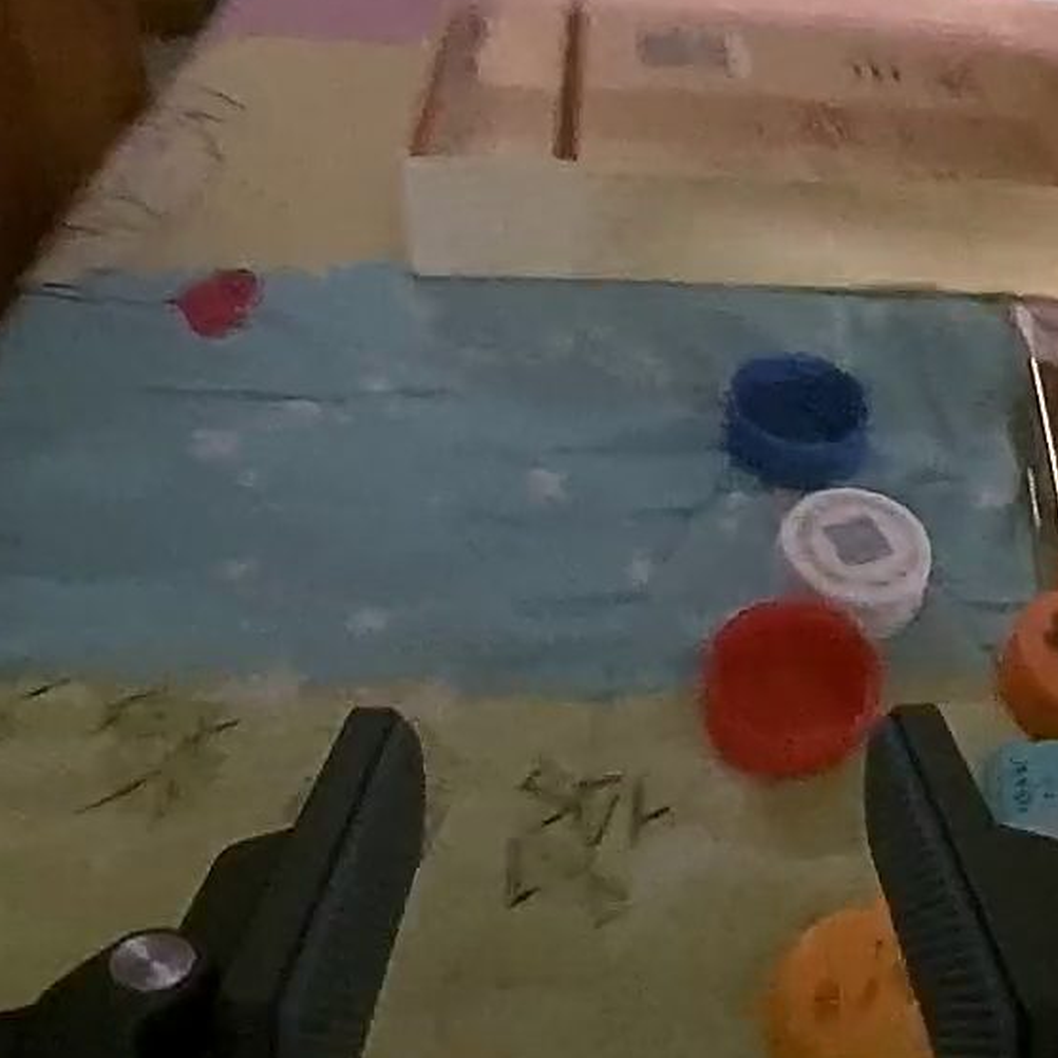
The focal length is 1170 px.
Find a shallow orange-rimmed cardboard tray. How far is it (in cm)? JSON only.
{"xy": [762, 86], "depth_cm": 34.6}
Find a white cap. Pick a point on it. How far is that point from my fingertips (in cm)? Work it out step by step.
Where the fingertips would meet: pixel (650, 735), depth ≈ 13.1 cm
White cap: pixel (857, 549), depth ≈ 21.2 cm
Ahead = object depth - fingertip depth = 21.2 - 13.1 = 8.1 cm
Right of the fingertips ≈ 3.8 cm
Down from the fingertips ≈ -1.3 cm
Distance = sqrt(ahead^2 + right^2 + down^2) = sqrt(8.1^2 + 3.8^2 + (-1.3)^2) = 9.0 cm
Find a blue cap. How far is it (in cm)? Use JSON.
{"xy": [794, 413], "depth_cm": 24.4}
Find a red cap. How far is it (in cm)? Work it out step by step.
Position in the image: (794, 679)
Edges: (701, 688), (882, 688)
Apparent size = 882 - 701 = 181 px
Real size ≈ 3.1 cm
Depth = focal length * real size / apparent size = 1170 * 3.1 / 181 = 20.0 cm
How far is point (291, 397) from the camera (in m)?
0.244
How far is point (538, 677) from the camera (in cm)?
19.9
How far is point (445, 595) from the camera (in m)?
0.210
